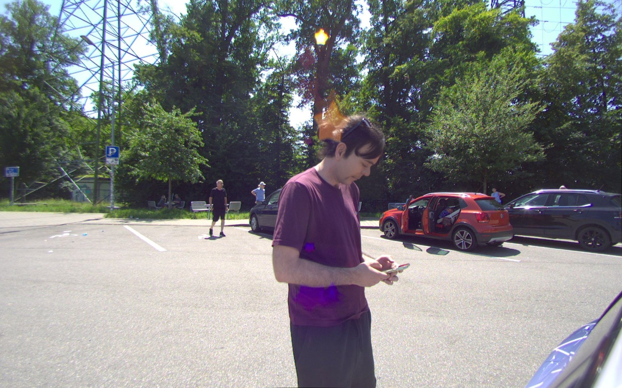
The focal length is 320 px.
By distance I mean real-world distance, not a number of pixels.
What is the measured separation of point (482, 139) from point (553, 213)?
7.73 m

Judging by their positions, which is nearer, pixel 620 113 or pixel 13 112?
pixel 620 113

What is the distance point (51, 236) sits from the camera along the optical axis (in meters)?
10.1

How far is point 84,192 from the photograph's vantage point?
37708 mm

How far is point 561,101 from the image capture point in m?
20.4

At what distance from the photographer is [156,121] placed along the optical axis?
18.2m

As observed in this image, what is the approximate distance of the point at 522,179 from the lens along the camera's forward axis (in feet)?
66.7

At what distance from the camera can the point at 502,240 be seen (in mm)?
8854

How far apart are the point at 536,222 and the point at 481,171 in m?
9.64

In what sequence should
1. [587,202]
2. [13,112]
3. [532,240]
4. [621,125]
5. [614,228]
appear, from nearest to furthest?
1. [614,228]
2. [587,202]
3. [532,240]
4. [621,125]
5. [13,112]

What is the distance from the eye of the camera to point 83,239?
31.6 ft

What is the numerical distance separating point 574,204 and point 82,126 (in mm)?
65390

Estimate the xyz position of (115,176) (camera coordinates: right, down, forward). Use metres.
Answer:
(-18.00, -1.28, 30.18)

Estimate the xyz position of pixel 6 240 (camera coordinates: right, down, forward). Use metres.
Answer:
(-8.75, 1.40, 9.38)

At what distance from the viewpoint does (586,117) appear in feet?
67.1

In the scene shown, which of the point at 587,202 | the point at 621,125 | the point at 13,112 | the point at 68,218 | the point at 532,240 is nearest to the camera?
the point at 587,202

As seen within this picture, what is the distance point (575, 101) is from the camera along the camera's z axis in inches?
792

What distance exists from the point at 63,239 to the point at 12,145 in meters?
24.9

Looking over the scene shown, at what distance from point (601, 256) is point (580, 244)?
1755 mm

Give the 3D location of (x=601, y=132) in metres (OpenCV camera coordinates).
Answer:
(19.03, -3.59, 20.78)

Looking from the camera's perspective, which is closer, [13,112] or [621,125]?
[621,125]

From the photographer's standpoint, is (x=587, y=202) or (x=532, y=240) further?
(x=532, y=240)

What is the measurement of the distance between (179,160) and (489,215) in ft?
51.2
